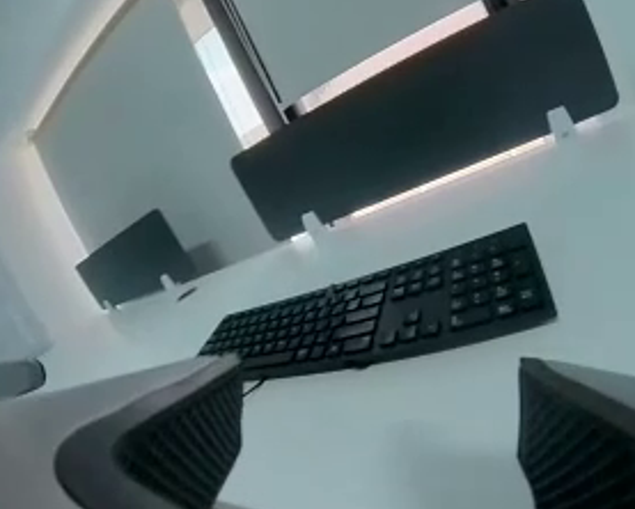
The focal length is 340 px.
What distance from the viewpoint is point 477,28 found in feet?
1.439

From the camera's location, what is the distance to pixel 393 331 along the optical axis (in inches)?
11.12

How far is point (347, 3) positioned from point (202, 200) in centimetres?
76.0

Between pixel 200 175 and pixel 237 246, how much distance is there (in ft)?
0.861

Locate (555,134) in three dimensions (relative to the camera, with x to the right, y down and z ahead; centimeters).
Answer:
(39.7, -19.3, 46.7)

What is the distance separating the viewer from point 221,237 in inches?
46.88

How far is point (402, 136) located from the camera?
1.929 feet

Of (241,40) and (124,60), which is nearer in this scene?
(241,40)

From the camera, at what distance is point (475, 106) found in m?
0.506

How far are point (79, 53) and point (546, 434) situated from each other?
163.6 centimetres

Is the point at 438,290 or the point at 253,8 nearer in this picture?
the point at 438,290

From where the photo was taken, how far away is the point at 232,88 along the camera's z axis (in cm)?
99.1

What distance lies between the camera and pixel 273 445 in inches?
10.31

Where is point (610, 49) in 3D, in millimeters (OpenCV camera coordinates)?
(509, -348, 400)

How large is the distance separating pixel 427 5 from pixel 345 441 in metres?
0.858

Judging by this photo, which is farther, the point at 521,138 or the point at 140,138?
the point at 140,138

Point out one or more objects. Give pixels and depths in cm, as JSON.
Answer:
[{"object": "keyboard", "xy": [388, 299], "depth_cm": 33.0}]

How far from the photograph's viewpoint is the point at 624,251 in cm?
20.4
